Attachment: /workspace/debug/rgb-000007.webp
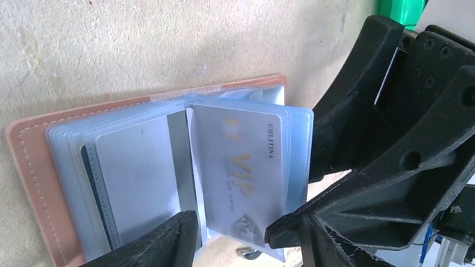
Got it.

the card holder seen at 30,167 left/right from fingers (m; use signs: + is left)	0.085
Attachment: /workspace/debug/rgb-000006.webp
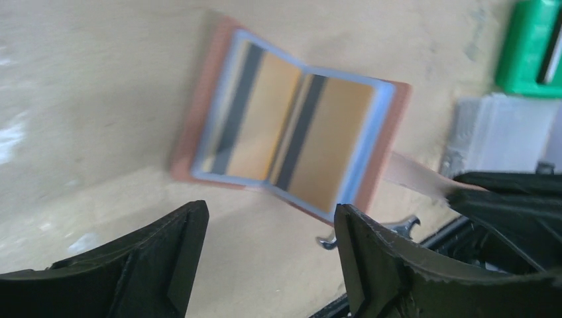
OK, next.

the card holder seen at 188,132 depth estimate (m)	0.184
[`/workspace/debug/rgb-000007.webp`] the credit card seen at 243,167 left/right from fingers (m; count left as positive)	0.003
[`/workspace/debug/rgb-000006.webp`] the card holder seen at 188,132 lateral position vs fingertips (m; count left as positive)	0.055
